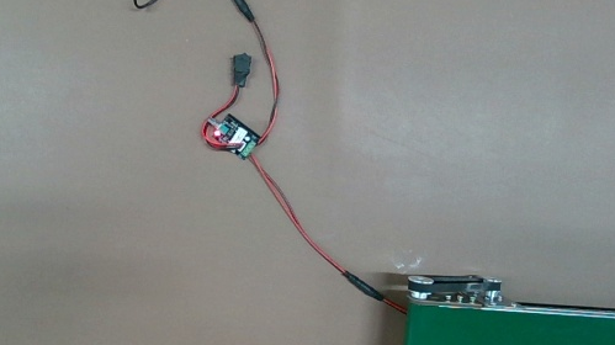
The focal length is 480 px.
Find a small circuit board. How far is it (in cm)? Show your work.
Pixel: (233, 132)
Edge pixels: (219, 123), (253, 149)
Size in the image = sqrt((253 - 219)^2 + (149 - 123)^2) = 43 px
Physical size: about 5.0 cm
Distance from the camera = focal length * physical size / size in the image = 480 * 5.0 / 43 = 55.8 cm
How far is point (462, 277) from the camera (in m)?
0.584
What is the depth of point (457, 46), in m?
0.582
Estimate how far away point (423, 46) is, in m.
0.581
